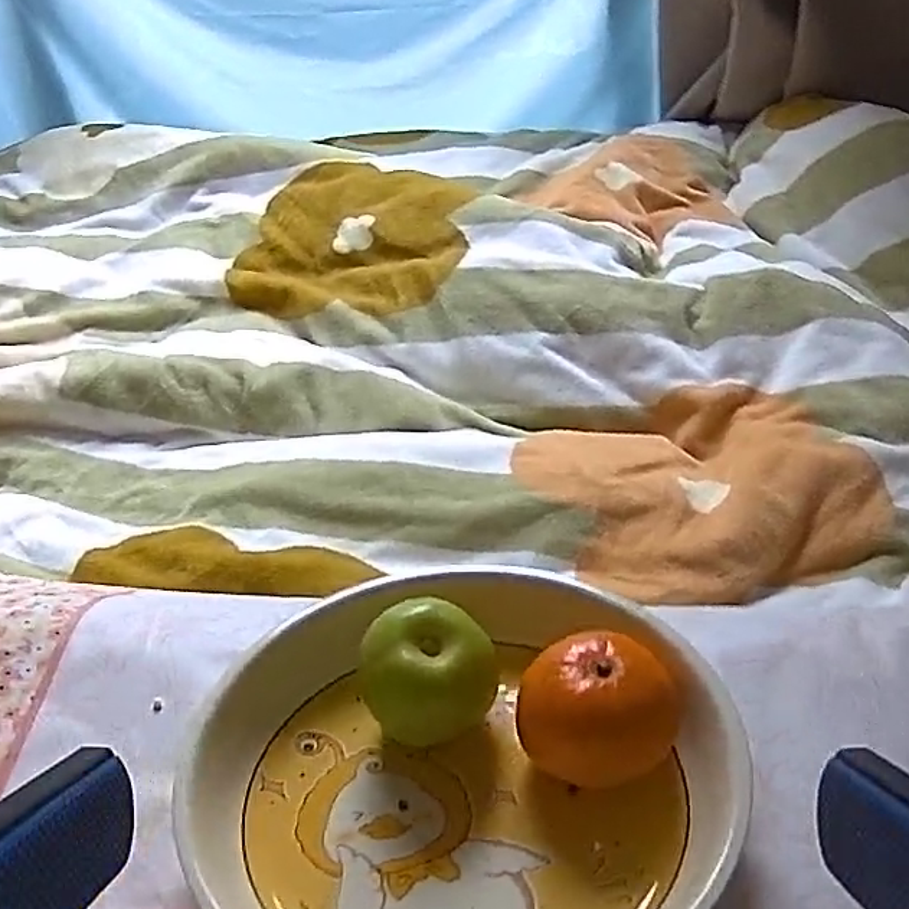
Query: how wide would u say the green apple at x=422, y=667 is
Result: 5.0 cm.
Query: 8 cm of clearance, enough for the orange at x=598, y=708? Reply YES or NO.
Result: YES.
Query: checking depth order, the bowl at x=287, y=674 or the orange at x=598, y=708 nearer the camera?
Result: The orange.
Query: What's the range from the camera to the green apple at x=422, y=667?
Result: 37.3 cm.
